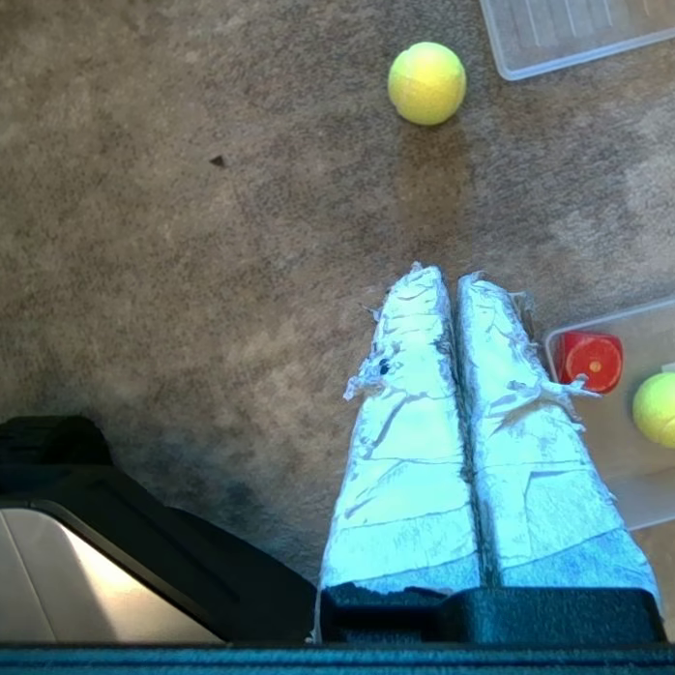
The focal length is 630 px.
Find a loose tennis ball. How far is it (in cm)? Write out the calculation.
Position in the image: (427, 81)
Edge pixels: (427, 42), (427, 126)
Apparent size = 126 - 42 = 84 px
Real size ≈ 6.6 cm
Distance from the camera = focal length · real size / apparent size = 630 · 6.6 / 84 = 49.5 cm
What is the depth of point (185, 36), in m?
0.567
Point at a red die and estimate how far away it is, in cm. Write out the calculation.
Position in the image: (590, 359)
Edge pixels: (554, 357), (623, 365)
Apparent size = √((623 - 554)² + (365 - 357)²) = 69 px
Real size ≈ 5.8 cm
Distance from the camera = focal length · real size / apparent size = 630 · 5.8 / 69 = 53.0 cm
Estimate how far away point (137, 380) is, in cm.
59.7
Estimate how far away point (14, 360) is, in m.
0.600
